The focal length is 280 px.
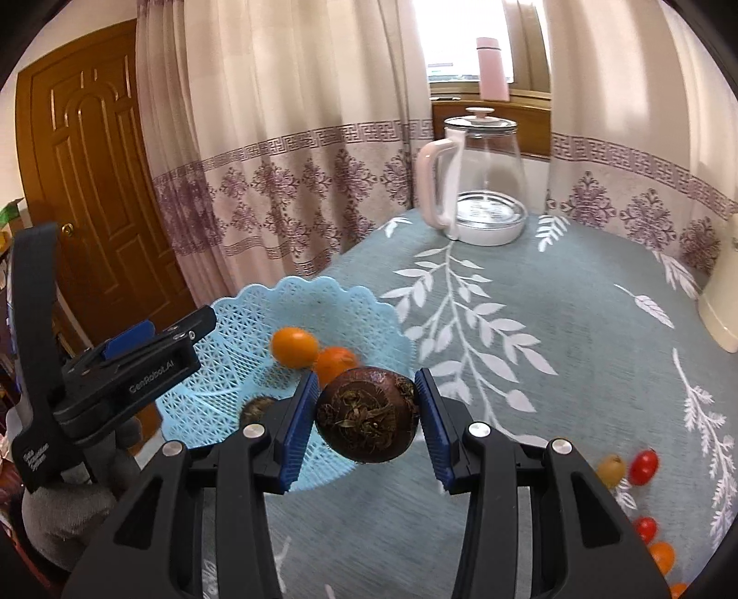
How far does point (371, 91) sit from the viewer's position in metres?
0.50

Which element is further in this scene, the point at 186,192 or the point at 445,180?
the point at 186,192

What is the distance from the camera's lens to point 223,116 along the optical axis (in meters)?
0.80

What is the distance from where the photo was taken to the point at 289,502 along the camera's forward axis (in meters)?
0.17

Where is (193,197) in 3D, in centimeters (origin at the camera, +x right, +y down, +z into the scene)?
(-82.7, -51.0, 110.8)

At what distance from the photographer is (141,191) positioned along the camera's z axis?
3.716 feet

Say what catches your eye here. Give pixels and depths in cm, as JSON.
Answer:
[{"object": "dark fruit", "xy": [368, 415], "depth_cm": 9.6}]

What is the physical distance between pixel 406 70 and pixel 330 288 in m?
0.54

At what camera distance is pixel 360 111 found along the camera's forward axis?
0.54 m

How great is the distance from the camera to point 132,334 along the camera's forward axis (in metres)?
0.20

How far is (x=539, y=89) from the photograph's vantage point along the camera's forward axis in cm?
43.9

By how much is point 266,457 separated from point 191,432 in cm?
16.6

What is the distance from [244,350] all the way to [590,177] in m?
0.65

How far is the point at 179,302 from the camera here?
1.54m

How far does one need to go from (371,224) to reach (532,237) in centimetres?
42.3

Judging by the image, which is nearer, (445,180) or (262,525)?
(262,525)

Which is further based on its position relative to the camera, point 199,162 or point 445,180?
point 199,162

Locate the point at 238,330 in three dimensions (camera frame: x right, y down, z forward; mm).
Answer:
(-133, 28, 272)
